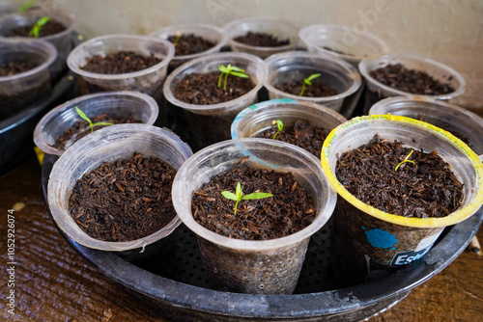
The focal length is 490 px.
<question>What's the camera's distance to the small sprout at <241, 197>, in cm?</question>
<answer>23.5 centimetres.</answer>
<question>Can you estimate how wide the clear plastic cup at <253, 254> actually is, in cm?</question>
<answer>7.2 centimetres.</answer>
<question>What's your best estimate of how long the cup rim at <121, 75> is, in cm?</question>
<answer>7.4 centimetres.</answer>
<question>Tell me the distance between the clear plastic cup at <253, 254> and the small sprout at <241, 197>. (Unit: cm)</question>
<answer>3.2 centimetres.</answer>
